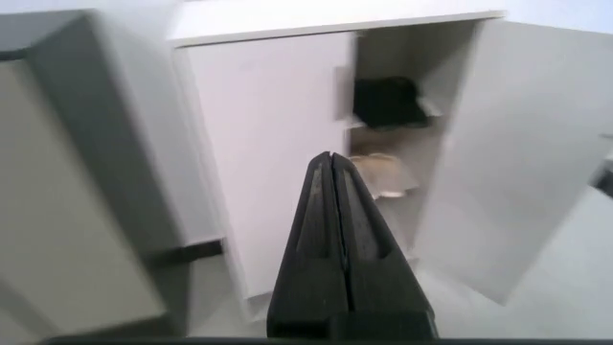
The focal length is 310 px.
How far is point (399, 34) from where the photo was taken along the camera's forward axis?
70.2cm

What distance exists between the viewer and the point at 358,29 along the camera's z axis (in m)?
0.42

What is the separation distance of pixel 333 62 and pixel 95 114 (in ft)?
1.29

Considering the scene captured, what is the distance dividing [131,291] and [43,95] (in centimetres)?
42.5

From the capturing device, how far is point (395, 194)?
70.8 cm

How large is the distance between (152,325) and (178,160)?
1.293 ft

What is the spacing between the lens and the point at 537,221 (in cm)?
56.3

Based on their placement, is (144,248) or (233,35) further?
(144,248)

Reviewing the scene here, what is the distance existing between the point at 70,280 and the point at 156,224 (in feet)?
0.62

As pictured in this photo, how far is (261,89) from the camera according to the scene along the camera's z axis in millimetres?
446

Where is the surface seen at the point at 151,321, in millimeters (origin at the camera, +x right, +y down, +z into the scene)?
(-351, 335, 737)

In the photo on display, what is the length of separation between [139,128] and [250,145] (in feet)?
1.18

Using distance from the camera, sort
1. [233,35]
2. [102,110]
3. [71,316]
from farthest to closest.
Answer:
[71,316], [102,110], [233,35]

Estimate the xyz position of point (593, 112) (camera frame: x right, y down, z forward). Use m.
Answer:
(0.400, -0.089, 0.435)

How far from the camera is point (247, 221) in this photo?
23.56 inches

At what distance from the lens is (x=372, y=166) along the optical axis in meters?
0.77

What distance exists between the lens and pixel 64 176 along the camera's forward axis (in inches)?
18.10

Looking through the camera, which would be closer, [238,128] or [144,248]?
[238,128]

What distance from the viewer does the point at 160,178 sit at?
31.68 inches

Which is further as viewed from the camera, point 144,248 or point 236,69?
point 144,248

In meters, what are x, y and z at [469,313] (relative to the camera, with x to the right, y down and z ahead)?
(0.456, 0.375, 0.867)

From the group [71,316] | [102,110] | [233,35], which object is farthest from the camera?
[71,316]

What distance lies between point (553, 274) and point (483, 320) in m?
0.30
